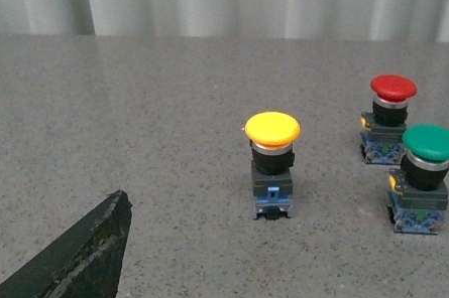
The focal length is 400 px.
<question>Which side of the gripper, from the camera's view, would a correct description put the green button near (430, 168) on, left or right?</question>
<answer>Right</answer>
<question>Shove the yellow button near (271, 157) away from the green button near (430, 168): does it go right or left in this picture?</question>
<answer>Left</answer>
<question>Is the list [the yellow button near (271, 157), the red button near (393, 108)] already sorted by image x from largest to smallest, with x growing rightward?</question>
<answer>No</answer>
